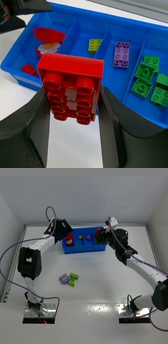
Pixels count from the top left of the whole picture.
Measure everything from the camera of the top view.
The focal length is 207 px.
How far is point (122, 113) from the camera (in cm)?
9.3
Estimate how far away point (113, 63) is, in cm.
47.1
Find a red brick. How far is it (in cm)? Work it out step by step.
Position in the image: (72, 82)
Edges: (42, 84), (99, 93)
Size in the image = √((99 - 42)² + (93 - 84)²) = 58 px
Actual size ≈ 3.1 cm
Depth = focal length · actual size / size in the image = 207 · 3.1 / 58 = 11.1 cm
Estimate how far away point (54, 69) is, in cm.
10.1
